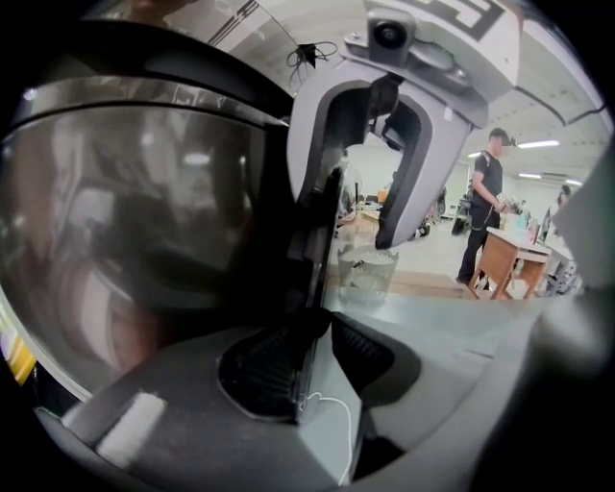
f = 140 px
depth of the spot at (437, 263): 165 centimeters
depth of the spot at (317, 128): 8 centimeters
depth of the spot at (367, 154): 464 centimeters
